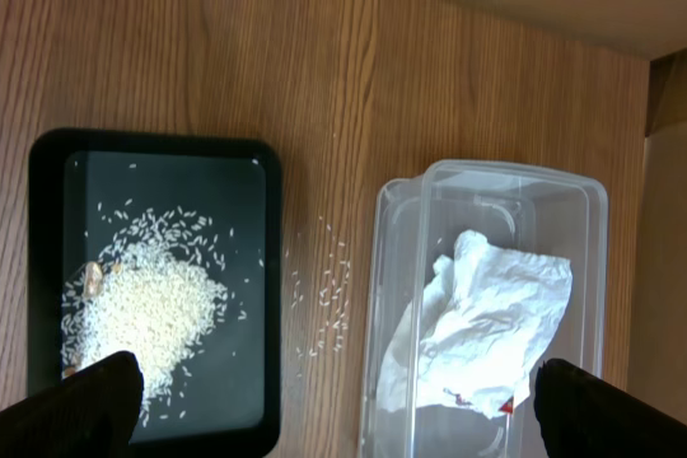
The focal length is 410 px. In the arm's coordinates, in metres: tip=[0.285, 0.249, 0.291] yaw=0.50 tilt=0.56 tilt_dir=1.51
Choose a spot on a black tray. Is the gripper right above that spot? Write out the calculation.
Black tray: at (214, 176)
Going straight down, the gripper lands at: (235, 269)
Gap right in the image ≈ -0.020 m
Gap up in the image ≈ 0.085 m
Image right, in the arm's axes = (cos(yaw), sin(yaw)) = (cos(0.50), sin(0.50)) = (0.878, 0.479)
Image up, in the arm's axes = (-sin(yaw), cos(yaw)) = (-0.479, 0.878)
Move = gap right × image right + gap up × image up = -0.020 × (0.878, 0.479) + 0.085 × (-0.479, 0.878) = (-0.058, 0.065) m
Goal = tip + move = (0.285, 0.249) + (-0.058, 0.065) = (0.227, 0.314) m
Distance to move = √((-0.058)² + 0.065²) = 0.087 m
Lined up (within 0.02 m)? 0.087 ≥ 0.02, so no
